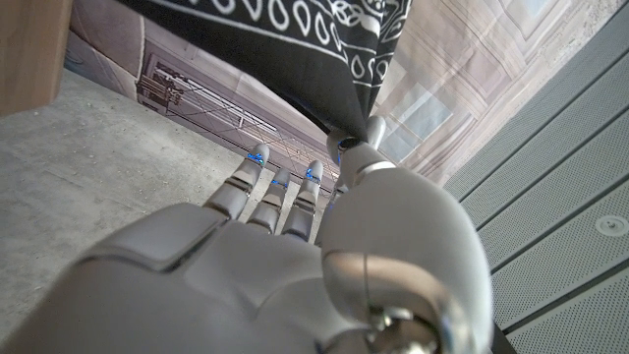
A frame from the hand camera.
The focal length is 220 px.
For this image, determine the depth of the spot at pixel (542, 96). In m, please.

That's 1.193 m.

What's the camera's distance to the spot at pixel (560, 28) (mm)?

Around 435 mm.

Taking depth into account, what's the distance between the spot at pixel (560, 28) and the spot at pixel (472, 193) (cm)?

The distance is about 98.2 cm.

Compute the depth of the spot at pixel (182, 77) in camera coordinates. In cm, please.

It's about 46.4 cm away.

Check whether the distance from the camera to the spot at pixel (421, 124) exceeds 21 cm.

Yes.

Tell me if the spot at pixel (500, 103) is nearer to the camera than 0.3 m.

No.

